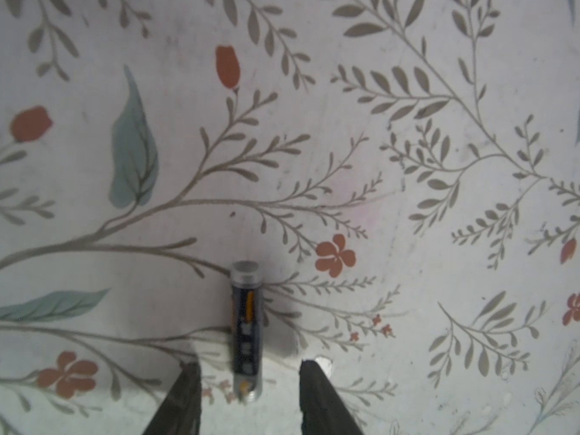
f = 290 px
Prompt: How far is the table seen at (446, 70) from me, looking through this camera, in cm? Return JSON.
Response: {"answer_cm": 9.6}

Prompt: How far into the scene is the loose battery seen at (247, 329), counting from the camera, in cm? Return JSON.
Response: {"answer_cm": 9.0}

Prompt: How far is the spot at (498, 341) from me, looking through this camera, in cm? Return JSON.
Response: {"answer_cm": 13.9}

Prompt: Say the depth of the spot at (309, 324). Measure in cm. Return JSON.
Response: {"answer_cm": 10.4}

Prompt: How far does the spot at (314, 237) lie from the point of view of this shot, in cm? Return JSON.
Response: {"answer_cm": 9.6}

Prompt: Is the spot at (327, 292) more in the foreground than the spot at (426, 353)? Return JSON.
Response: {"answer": true}

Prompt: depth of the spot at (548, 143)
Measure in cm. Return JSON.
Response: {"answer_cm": 11.8}

